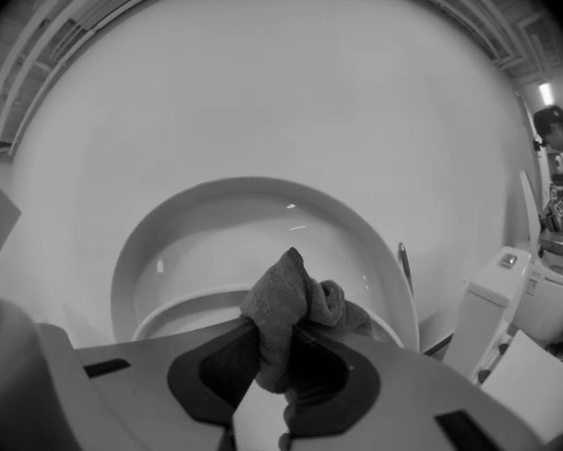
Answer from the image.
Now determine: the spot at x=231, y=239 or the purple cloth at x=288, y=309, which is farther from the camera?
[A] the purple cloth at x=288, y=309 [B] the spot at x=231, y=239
[B]
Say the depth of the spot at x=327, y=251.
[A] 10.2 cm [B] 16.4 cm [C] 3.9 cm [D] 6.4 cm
[B]
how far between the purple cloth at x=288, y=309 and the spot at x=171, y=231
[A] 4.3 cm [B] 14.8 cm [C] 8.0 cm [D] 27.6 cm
[B]
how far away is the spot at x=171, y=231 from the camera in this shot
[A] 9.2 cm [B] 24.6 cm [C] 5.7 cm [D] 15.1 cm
[D]
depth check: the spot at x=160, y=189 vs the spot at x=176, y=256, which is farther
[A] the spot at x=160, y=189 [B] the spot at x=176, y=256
[A]
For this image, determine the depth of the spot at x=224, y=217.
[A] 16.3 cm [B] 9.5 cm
[A]
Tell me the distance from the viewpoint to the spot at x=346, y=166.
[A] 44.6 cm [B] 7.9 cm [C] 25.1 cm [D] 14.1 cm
[A]
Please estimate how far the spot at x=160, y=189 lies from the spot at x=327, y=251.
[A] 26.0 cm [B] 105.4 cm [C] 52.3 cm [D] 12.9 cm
[C]
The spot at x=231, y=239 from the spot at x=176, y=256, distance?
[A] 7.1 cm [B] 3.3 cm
[A]
